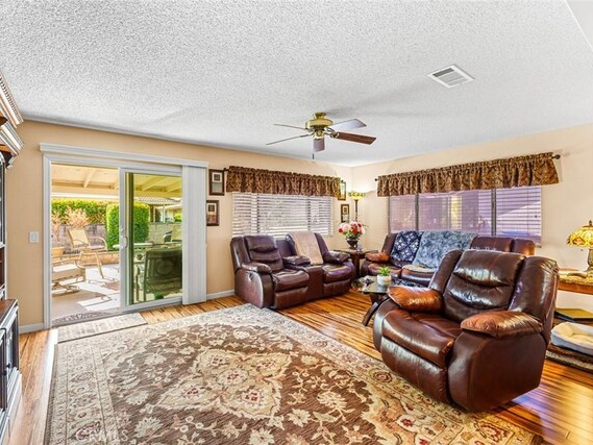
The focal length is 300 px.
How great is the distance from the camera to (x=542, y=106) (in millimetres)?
3372

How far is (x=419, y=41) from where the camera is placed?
2.08 m

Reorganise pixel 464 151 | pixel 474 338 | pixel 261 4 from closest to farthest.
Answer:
pixel 261 4, pixel 474 338, pixel 464 151

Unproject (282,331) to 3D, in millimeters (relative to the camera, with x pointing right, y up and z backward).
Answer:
(-166, -1284, -3562)

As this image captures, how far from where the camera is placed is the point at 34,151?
3498mm

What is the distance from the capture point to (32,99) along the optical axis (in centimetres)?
289

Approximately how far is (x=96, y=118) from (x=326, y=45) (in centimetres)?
290

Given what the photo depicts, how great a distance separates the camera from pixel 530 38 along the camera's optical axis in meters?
2.06

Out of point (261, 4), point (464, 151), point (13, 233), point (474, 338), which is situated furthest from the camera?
point (464, 151)

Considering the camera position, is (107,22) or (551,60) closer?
(107,22)

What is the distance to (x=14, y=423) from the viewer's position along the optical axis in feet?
6.32

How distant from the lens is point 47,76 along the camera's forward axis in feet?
8.01

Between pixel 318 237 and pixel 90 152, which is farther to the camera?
pixel 318 237

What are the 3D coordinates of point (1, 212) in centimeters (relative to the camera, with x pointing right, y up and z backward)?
(-265, 9, -261)

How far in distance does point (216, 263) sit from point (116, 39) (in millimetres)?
3626

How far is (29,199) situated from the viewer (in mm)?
3476

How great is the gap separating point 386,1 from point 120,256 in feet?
14.1

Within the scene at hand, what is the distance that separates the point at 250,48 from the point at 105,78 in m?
1.35

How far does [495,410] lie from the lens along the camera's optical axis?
2.22 m

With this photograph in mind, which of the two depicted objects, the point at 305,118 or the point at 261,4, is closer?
the point at 261,4

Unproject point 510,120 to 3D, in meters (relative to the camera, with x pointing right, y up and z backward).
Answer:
(2.57, 1.23, -3.81)

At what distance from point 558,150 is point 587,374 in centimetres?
290

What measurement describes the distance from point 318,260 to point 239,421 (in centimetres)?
375
